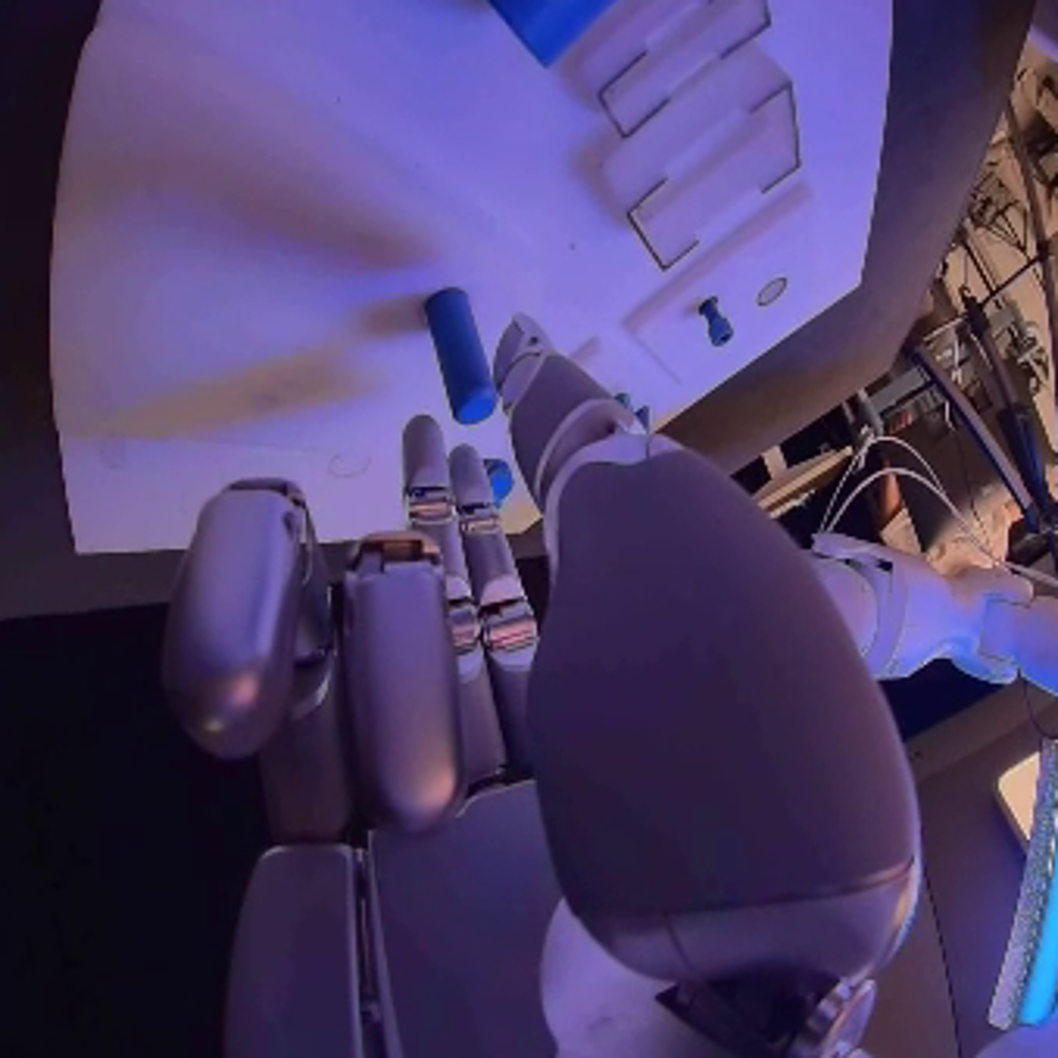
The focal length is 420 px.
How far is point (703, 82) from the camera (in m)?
0.10
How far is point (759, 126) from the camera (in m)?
0.11
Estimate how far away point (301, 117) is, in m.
0.07
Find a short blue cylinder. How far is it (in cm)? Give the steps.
Position in the image: (460, 351)
Opposite edges: (443, 292), (479, 421)
Apparent span = sqrt((479 - 443)**2 + (421 - 292)**2) = 134 px
Actual span ~ 4.3 cm
Depth = focal length * actual span / apparent span = 420 * 4.3 / 134 = 13.5 cm
